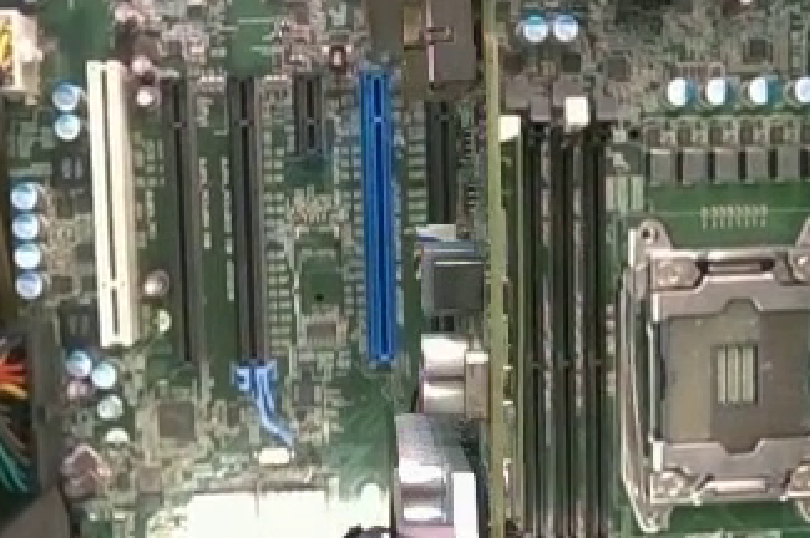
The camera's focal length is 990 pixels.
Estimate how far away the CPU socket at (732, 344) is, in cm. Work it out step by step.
Physical span ≈ 8.2 cm
Opposite edges: (732, 250), (732, 499)
Span in pixels = 499 - 250 = 249 px
Distance = focal length * physical span / span in pixels = 990 * 8.2 / 249 = 32.6 cm
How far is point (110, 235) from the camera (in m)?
0.30
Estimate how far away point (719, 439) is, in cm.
32.1
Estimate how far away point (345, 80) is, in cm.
30.8
